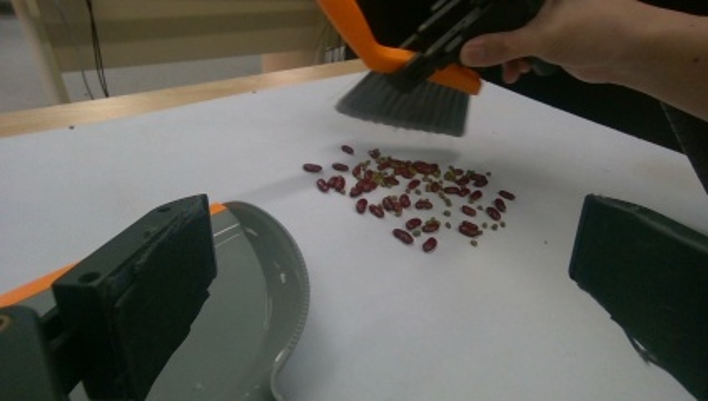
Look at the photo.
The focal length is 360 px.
**Let me know how far beyond pixel <328, 365> pixel <615, 350> sits along the viewing direction. In cm, please. Leave out the unit.**
3.1

**Relative to the camera, is pixel <154, 316> farther off than pixel <0, 278>?**
no

**Who's closer to the camera, pixel <625, 171> or pixel <672, 54>?**
pixel <672, 54>

**Tell me if pixel <394, 152> is beyond 28 centimeters from the camera.**
yes

